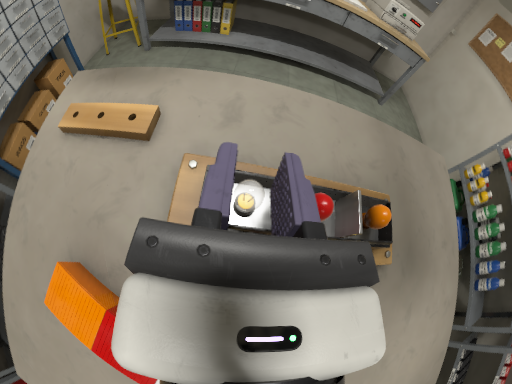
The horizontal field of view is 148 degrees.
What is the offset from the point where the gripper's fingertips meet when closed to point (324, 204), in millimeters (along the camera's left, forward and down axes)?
(-55, 22, 25)

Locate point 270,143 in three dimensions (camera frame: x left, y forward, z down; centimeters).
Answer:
(-1.9, 25.0, -6.2)

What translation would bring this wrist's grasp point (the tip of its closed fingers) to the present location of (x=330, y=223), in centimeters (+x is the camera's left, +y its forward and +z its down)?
(-8.1, 7.2, 4.9)

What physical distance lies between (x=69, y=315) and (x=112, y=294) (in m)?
0.058

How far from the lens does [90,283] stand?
0.138m

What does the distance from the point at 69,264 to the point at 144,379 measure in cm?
13.9

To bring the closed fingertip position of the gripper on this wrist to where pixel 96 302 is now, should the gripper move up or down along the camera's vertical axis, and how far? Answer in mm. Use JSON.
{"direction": "down", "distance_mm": 115}

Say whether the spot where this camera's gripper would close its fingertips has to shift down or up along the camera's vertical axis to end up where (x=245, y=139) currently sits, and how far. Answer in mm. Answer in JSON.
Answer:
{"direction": "up", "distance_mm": 52}

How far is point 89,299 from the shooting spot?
11.7 cm

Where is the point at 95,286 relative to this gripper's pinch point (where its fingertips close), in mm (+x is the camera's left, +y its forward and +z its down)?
(165, 10, 112)

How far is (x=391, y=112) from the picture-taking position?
164.8 cm

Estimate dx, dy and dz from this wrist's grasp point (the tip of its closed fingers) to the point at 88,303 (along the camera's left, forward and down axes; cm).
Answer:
(15.4, -1.5, 11.7)

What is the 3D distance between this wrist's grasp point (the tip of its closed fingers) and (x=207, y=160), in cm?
9.2

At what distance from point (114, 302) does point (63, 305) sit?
60mm

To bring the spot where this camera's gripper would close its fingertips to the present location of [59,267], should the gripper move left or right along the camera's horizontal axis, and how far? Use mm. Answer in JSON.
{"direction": "left", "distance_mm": 194}

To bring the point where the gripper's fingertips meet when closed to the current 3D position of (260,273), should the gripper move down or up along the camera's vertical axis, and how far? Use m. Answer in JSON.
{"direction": "down", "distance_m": 0.040}

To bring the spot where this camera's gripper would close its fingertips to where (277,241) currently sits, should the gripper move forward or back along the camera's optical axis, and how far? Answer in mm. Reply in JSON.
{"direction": "back", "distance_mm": 62}

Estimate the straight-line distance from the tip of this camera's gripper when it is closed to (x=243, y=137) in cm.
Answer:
12.8

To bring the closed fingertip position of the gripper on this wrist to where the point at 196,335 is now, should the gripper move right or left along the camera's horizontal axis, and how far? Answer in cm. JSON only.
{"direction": "left", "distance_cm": 1.6}

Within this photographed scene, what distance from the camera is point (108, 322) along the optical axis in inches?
4.56
